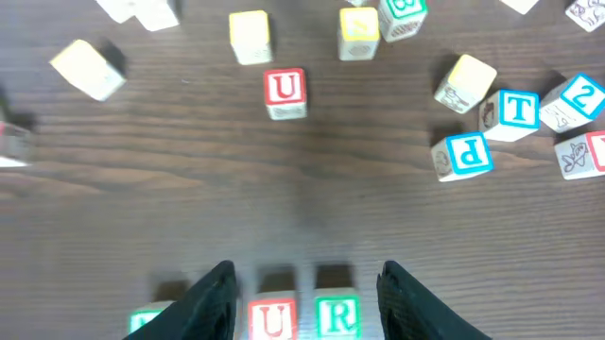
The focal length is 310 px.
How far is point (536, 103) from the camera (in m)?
0.232
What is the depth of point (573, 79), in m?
0.237
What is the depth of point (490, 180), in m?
0.251
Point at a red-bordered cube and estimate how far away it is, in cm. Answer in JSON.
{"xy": [285, 80], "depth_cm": 23.9}
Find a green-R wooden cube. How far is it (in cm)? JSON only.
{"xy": [337, 301], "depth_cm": 20.5}
